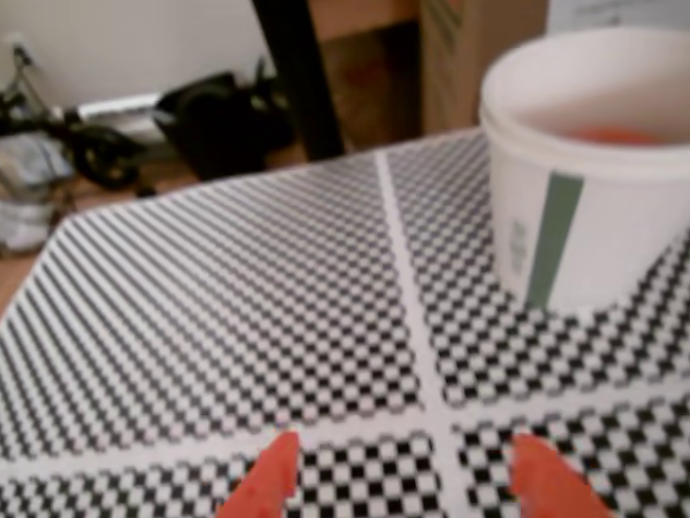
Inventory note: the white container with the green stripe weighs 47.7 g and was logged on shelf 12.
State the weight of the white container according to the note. The white container weighs 47.7 g.
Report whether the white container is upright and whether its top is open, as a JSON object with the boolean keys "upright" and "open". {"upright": true, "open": true}
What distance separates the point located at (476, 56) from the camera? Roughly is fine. 391mm
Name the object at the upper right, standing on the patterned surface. A white paper cup
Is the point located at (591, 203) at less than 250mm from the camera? yes
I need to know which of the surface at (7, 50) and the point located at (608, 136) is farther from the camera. the surface at (7, 50)
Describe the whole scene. A surface with a black-and-white checkered pattern, divided by plain white strips, fills most of the view, and a white container with a green stripe stands on it at the right. Two blurry orange-red gripper tips show at the bottom edge. Behind the surface are a dark post, a black container-like object and other clutter near a pale wall.
